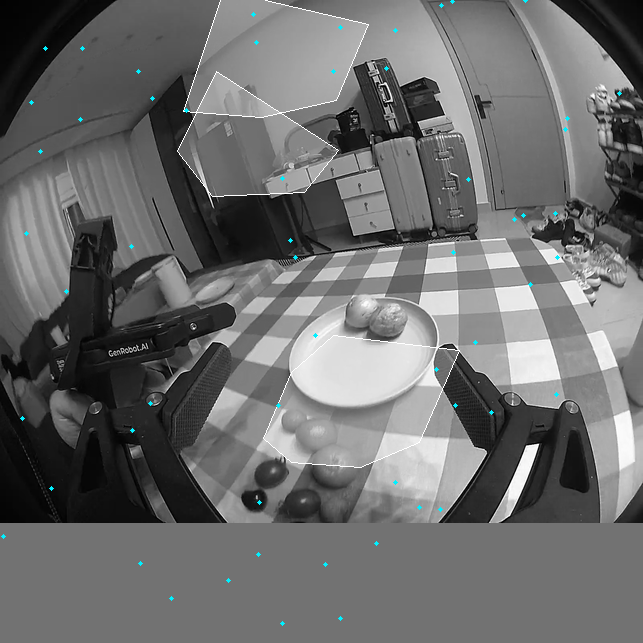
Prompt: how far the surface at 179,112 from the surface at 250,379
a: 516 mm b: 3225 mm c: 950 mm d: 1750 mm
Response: b

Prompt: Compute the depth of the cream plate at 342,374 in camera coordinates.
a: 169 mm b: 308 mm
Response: b

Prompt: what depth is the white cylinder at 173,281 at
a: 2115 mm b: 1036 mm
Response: b

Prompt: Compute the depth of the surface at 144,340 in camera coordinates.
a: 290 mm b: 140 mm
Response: b

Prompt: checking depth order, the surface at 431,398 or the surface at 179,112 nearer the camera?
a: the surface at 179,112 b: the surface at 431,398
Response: b

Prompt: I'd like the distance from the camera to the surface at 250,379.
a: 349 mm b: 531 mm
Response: a

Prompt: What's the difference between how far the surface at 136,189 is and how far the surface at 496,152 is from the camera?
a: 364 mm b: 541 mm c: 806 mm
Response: b

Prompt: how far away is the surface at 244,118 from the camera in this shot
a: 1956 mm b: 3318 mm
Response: a

